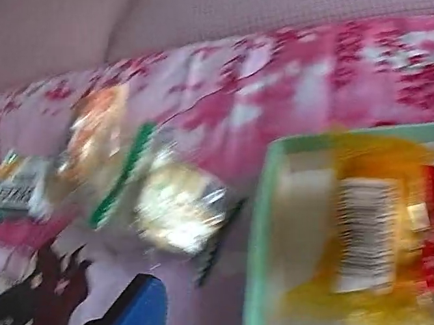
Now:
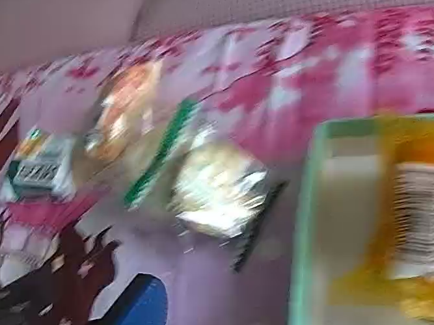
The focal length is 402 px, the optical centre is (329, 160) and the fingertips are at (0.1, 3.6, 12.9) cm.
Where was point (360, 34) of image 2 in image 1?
[320, 48]
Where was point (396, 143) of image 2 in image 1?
[343, 158]
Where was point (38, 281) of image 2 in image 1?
[19, 298]
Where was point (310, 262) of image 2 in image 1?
[265, 278]
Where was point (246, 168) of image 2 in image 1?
[206, 187]
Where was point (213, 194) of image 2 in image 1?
[173, 213]
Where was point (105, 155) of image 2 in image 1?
[75, 177]
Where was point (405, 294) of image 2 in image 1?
[354, 306]
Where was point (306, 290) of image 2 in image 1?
[260, 304]
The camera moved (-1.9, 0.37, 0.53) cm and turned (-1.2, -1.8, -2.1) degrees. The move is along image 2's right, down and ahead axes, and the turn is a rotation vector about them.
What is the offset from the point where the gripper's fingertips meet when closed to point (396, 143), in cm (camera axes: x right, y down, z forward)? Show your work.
Match in image 1: (343, 158)
Lens distortion: small
With the camera's turn undone = (343, 158) rotated by (1.2, 1.8, 2.1) degrees = (356, 150)
Parallax in x = 356 − 396 = -40 px
Pixels from centre = 356 − 329 = 27 px
Depth = (focal length × move right − pixels from centre × move ahead) / parallax = (402 × (-1.9) − 27 × 0.53) / (-40) = (-763.8 − 14.31) / (-40) = -778.11 / (-40) = 19.5 cm
Right of the camera = (x − centre x) × depth / focal length = (396 − 329) × 19.5 / 402 = 3.2 cm
Down from the camera = (y − centre y) × depth / focal length = (143 − 160) × 19.5 / 402 = -0.8 cm
From the fingertips = (right, down, depth) − fingertips = (3.2, -0.8, 19.5) − (0.1, 3.6, 12.9) = (3.1, -4.4, 6.6) cm
Would closing now pinch that exact spot? no
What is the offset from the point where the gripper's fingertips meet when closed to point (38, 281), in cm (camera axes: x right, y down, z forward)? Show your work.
Match in image 1: (19, 298)
Lens distortion: too large to triangulate
Depth ≈ 14.9 cm
Right of the camera ≈ -14.0 cm
Down from the camera ≈ 5.8 cm
From the fingertips = (right, down, depth) − fingertips = (-14.0, 5.8, 14.9) − (0.1, 3.6, 12.9) = (-14.1, 2.2, 2.0) cm
Would closing now pinch that exact spot? no
